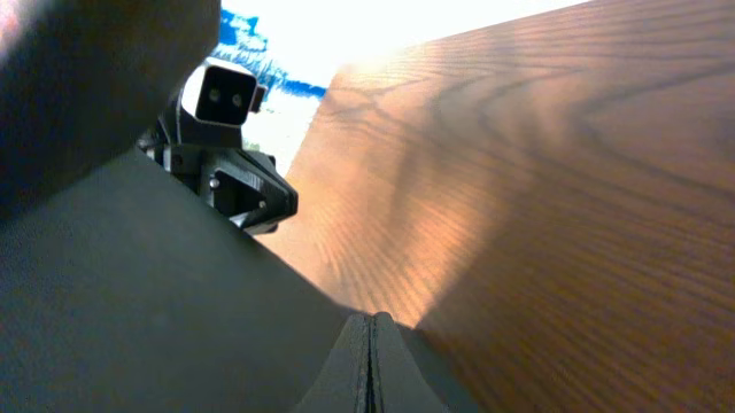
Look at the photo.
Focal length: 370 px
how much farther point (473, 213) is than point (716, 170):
13.4cm.
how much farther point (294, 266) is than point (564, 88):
34.9cm.
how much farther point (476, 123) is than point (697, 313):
19.4cm.
